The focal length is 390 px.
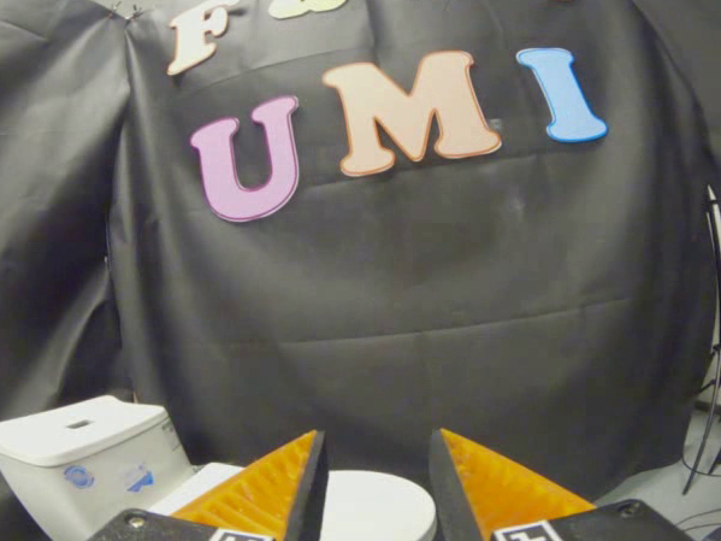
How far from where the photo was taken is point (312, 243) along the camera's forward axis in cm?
80.9

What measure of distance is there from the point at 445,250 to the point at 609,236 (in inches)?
14.38

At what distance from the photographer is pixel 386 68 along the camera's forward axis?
2.741ft

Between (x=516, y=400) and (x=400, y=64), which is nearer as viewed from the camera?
(x=516, y=400)

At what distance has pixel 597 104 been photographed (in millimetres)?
750

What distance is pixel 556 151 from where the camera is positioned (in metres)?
0.751

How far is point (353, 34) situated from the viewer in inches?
33.92

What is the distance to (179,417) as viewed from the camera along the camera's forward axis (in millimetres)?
795

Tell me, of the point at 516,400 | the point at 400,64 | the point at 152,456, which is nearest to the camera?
the point at 152,456

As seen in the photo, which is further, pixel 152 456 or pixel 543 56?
pixel 543 56

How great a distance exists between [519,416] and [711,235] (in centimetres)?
75.3

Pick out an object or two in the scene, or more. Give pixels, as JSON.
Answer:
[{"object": "black light stand", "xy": [716, 350]}, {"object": "white tank", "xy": [87, 457]}]

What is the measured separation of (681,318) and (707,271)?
17.1 cm

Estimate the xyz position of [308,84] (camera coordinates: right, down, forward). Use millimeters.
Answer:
(-136, -524, 854)

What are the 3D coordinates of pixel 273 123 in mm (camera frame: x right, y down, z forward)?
(-212, -400, 851)

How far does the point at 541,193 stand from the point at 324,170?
18.57 inches

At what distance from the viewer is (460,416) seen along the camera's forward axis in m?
0.707

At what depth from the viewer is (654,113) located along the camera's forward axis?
715 mm
